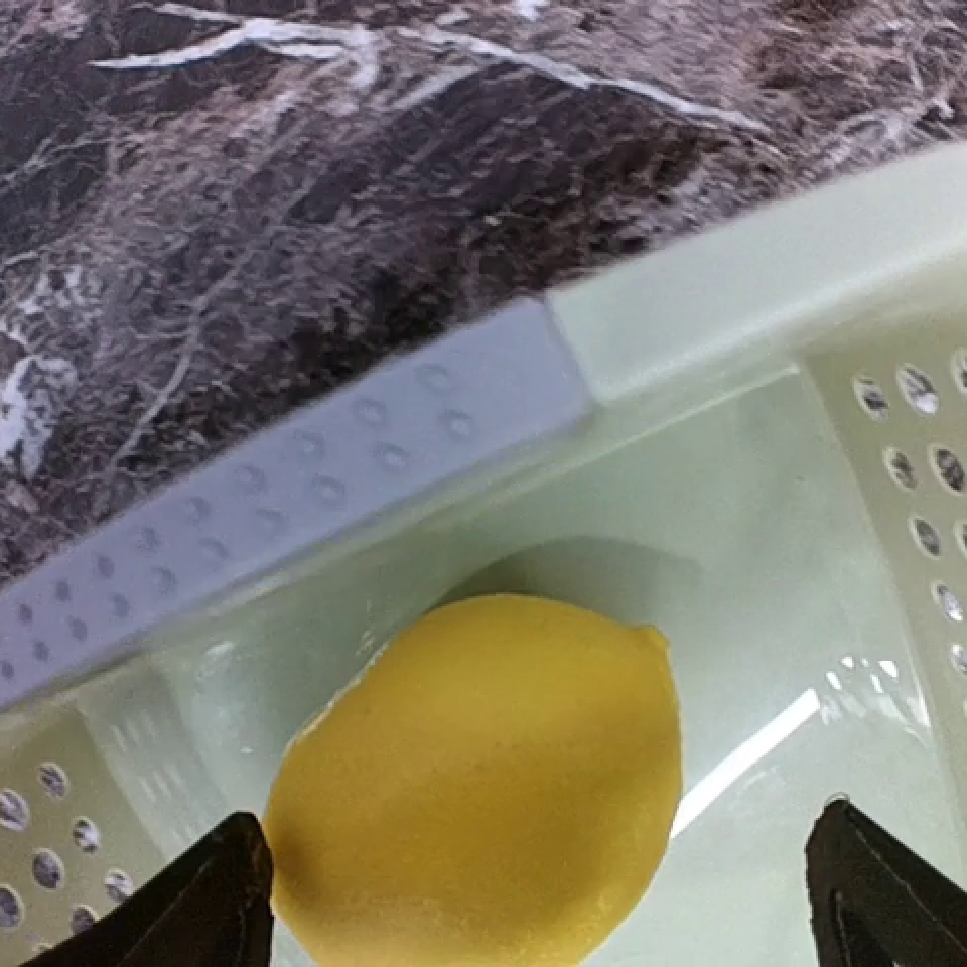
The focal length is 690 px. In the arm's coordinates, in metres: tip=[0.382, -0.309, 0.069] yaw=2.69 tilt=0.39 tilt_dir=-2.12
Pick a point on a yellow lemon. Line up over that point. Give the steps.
Yellow lemon: pixel (470, 814)
Going straight down, the gripper lands at: (543, 852)
Error right in the picture: about -0.010 m
Error up in the picture: about 0.010 m
Picture right, in the arm's axes = (cos(yaw), sin(yaw)) = (cos(2.69), sin(2.69)) = (-0.900, 0.436)
Picture up, in the arm's axes = (-sin(yaw), cos(yaw)) = (-0.436, -0.900)
Move = error right * picture right + error up * picture up = -0.010 * (-0.900, 0.436) + 0.010 * (-0.436, -0.900) = (0.005, -0.013) m
Target = tip + move = (0.382, -0.309) + (0.005, -0.013) = (0.387, -0.322) m
Length of the move = sqrt(0.005^2 + (-0.013)^2) = 0.014 m
Lined up before the move (within 0.02 m)? 0.014 < 0.02, so yes
